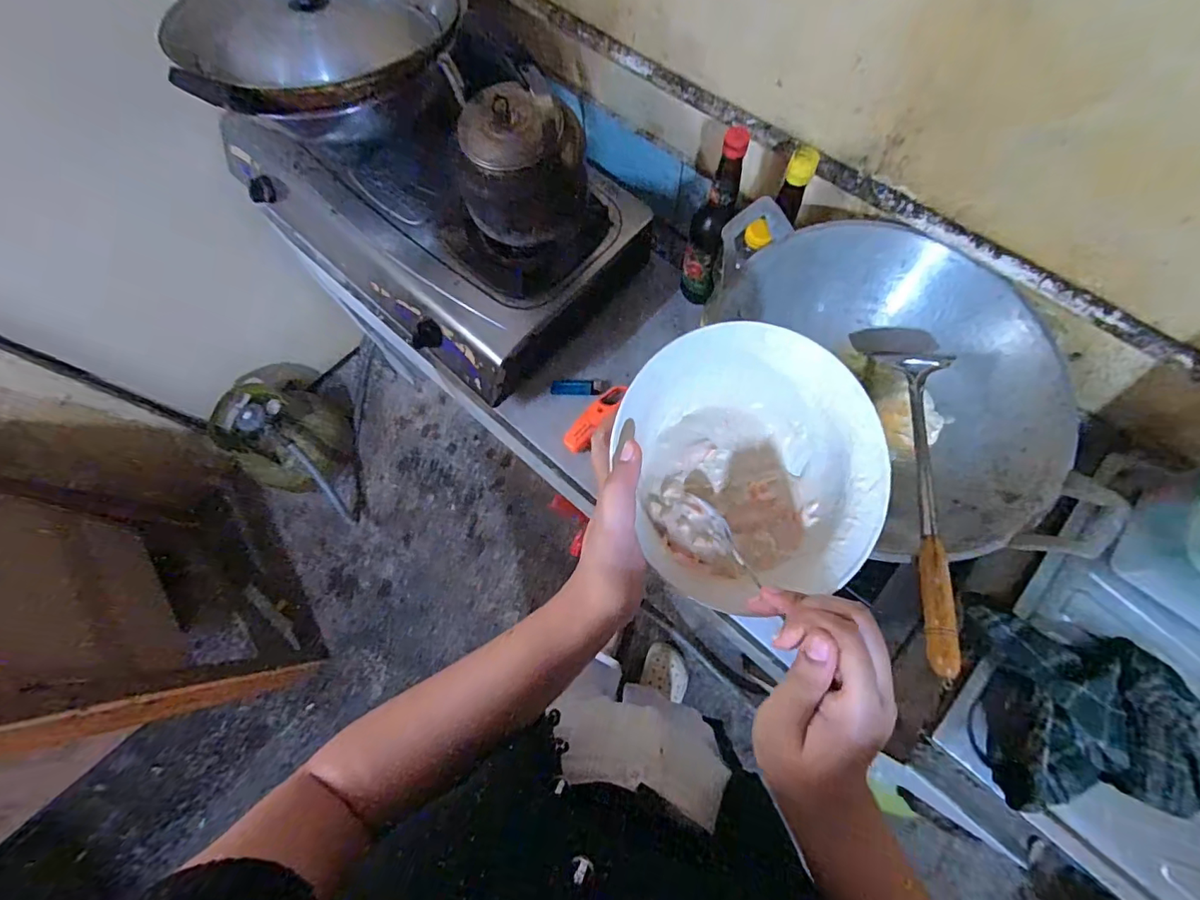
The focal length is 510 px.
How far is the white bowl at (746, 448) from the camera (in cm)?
35.3
